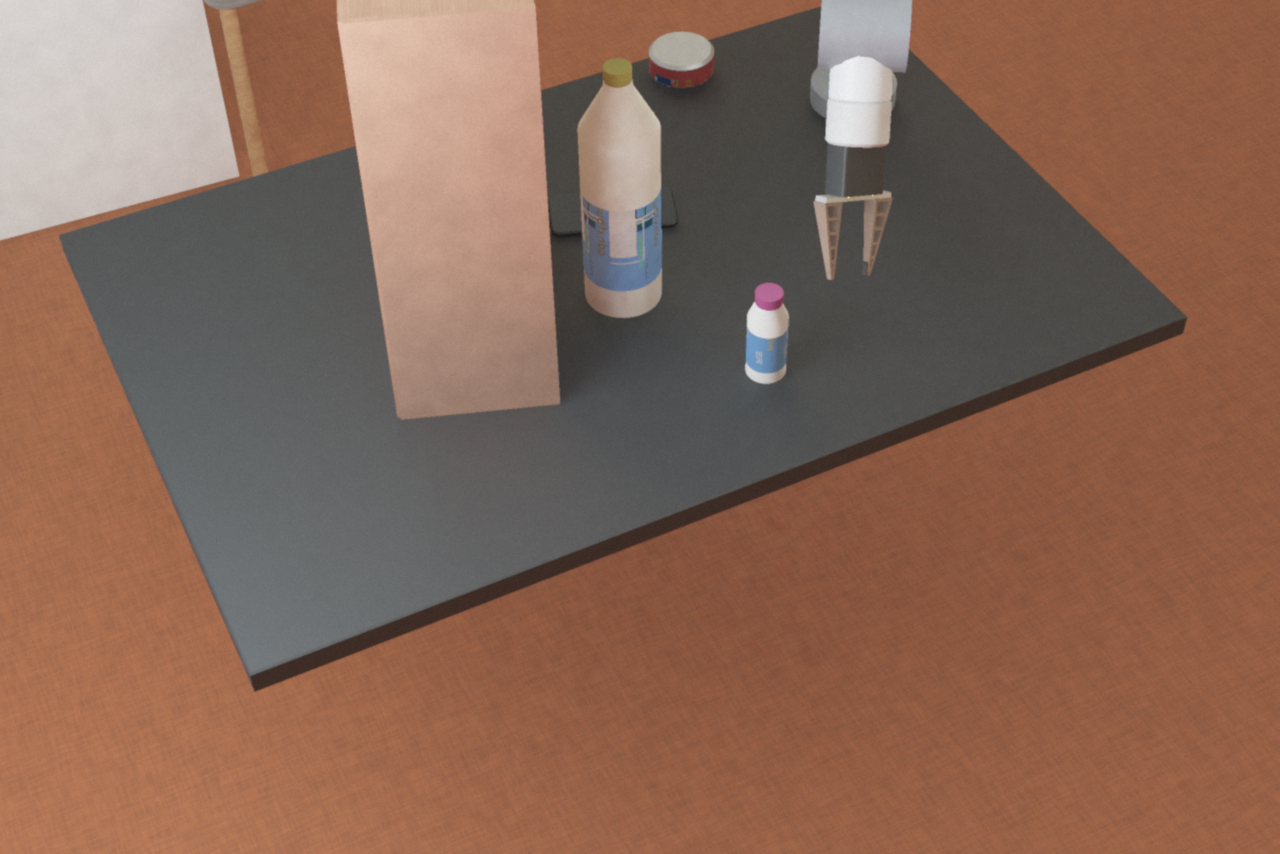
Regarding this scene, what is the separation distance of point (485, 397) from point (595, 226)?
0.731ft

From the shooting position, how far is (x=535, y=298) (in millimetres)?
1931

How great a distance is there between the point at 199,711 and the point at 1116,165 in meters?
1.97

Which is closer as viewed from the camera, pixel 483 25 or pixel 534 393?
pixel 483 25

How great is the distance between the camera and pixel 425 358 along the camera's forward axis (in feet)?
6.47

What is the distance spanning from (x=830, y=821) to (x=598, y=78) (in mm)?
1046

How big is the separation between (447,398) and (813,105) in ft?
2.25

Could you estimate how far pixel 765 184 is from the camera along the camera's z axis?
2302 millimetres

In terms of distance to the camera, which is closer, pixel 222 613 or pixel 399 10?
pixel 399 10

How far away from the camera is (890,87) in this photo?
1928 millimetres

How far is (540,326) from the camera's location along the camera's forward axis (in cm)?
195.9

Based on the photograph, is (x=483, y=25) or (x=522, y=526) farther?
(x=522, y=526)

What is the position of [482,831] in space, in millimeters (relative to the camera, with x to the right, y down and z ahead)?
(-214, 550, 2565)

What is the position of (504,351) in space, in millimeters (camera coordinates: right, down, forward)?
(-142, -79, 1978)

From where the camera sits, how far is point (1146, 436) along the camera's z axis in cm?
306.3

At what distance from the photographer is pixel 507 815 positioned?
101.66 inches

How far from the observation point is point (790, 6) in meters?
3.94

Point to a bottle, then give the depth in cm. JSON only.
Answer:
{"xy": [767, 335], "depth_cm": 201.0}
